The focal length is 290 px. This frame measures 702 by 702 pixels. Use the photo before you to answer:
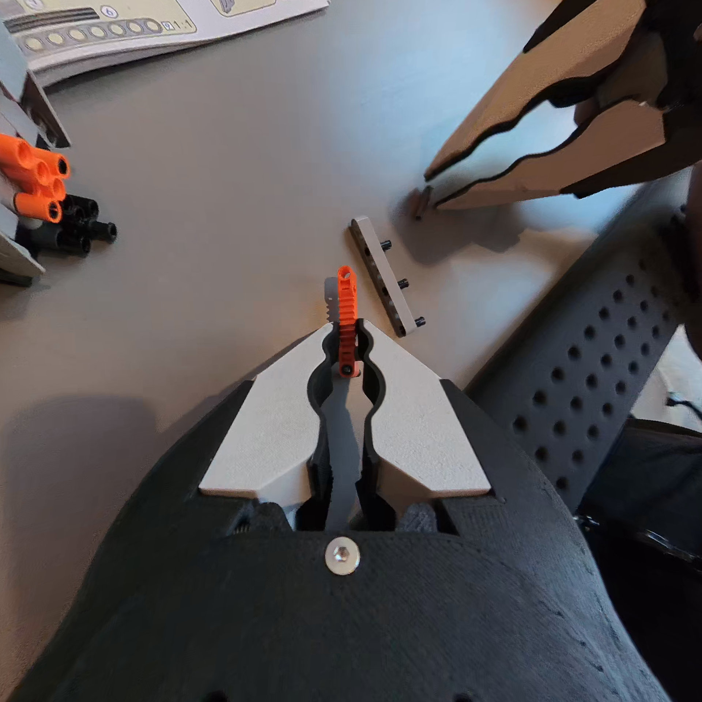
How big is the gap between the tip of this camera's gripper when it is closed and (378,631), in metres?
0.12

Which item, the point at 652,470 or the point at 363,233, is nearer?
the point at 363,233

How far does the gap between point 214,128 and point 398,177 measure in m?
0.10

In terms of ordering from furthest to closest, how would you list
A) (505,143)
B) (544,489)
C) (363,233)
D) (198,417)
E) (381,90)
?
1. (505,143)
2. (381,90)
3. (363,233)
4. (198,417)
5. (544,489)

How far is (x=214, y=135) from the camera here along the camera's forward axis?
14.7 cm

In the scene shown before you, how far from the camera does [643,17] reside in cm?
12.5

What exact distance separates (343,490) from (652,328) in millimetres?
257

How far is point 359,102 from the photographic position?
0.18 m

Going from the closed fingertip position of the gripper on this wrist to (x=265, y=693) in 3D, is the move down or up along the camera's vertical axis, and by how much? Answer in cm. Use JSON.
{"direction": "down", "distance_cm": 5.8}

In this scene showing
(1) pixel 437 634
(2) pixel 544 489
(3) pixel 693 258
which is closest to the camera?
(1) pixel 437 634

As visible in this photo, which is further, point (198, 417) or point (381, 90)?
point (381, 90)

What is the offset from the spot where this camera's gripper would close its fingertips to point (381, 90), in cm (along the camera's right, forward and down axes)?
(2.0, 3.2, -14.9)

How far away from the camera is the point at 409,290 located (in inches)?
6.94

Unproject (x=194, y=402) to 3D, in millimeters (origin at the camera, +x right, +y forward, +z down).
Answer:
(-70, 131, 23)

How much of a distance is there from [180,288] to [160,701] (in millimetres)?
133

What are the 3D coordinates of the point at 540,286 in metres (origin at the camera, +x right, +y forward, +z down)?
(0.138, 0.214, -0.047)

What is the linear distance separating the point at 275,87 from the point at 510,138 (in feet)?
0.57

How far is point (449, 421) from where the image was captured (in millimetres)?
80

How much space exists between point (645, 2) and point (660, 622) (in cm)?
30.2

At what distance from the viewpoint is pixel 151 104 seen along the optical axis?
13.9 centimetres

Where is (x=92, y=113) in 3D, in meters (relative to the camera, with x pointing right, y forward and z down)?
(-0.114, 0.130, -0.104)

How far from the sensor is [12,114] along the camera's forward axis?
0.292ft

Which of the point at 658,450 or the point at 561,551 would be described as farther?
the point at 658,450

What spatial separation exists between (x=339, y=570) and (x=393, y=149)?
212mm

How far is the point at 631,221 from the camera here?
0.23 m

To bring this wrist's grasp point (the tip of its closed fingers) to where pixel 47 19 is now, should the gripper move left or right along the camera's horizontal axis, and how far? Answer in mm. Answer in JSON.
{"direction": "left", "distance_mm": 122}

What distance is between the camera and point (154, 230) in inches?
5.24
